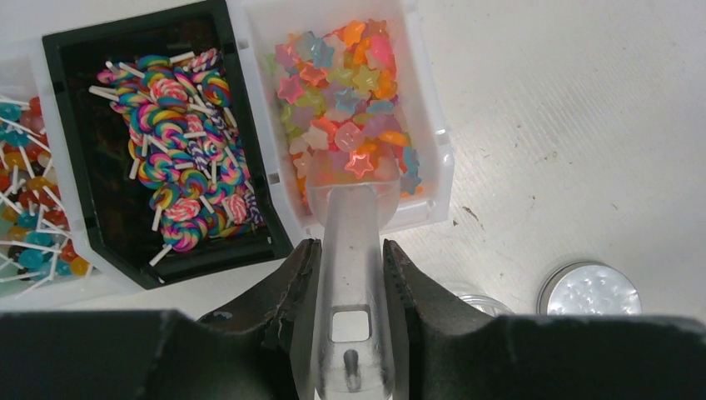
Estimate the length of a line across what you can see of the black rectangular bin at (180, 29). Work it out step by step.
Real size ≈ 12.0 cm
Opposite edges: (73, 167), (254, 126)
Apparent size = √((254 − 73)² + (167 − 126)²) = 186 px
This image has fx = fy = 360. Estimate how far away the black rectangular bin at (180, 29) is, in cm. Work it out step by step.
Distance from the camera = focal length × real size ÷ apparent size = 360 × 12.0 ÷ 186 = 23.2 cm
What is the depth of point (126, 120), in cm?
27.8
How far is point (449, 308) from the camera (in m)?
0.078
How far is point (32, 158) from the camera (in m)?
0.292
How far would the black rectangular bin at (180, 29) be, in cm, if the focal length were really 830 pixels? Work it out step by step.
Distance from the camera = focal length × real size ÷ apparent size = 830 × 12.0 ÷ 186 = 53.5 cm
